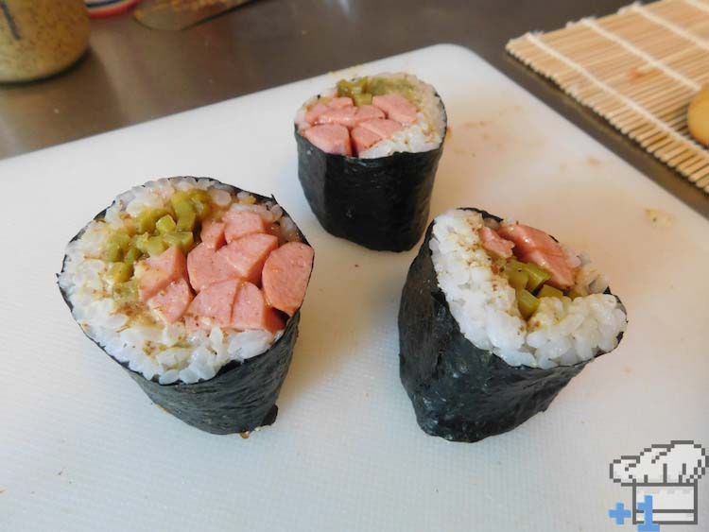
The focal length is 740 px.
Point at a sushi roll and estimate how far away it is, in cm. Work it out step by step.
Pixel: (194, 296)
Edges: (120, 196), (277, 411)
Size in the image = √((277 - 120)² + (411 - 196)²) = 266 px
Physical size ≈ 5.4 cm
Depth = focal length × physical size / size in the image = 740 × 5.4 / 266 = 15.0 cm
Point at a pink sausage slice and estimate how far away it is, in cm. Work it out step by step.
Pixel: (540, 252)
Edges: (504, 225), (573, 282)
Size in the image = √((573 - 504)² + (282 - 225)²) = 89 px
Physical size ≈ 1.9 cm
Depth = focal length × physical size / size in the image = 740 × 1.9 / 89 = 15.8 cm
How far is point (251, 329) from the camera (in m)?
0.145
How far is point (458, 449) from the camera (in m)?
0.162
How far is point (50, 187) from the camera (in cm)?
20.3
